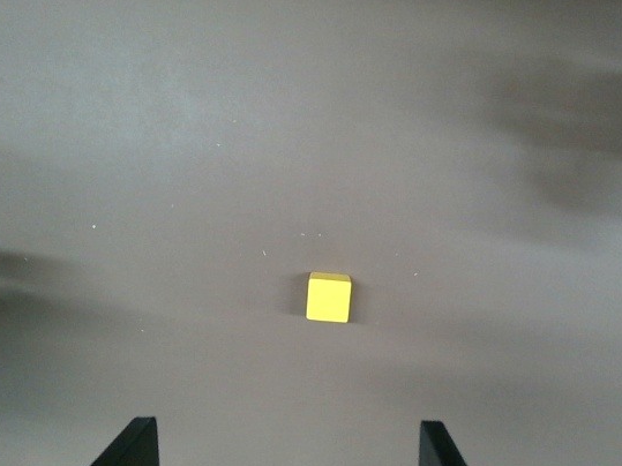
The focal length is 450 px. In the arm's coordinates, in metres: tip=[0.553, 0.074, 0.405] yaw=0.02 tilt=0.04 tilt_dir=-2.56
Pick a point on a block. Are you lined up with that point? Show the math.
Block: pixel (330, 298)
Where the gripper would land: (321, 276)
Error right in the image ≈ 0.010 m
Error up in the image ≈ -0.025 m
Image right, in the arm's axes = (cos(yaw), sin(yaw)) = (cos(0.02), sin(0.02)) = (1.000, 0.020)
Image up, in the arm's axes = (-sin(yaw), cos(yaw)) = (-0.020, 1.000)
Move = error right × image right + error up × image up = 0.010 × (1.000, 0.020) + (-0.025) × (-0.020, 1.000) = (0.011, -0.025) m
New position = tip + move = (0.553, 0.074) + (0.011, -0.025) = (0.564, 0.049) m
Length of the move = √(0.011² + (-0.025)²) = 0.027 m
Lined up (within 0.02 m)? 0.027 ≥ 0.02, so no
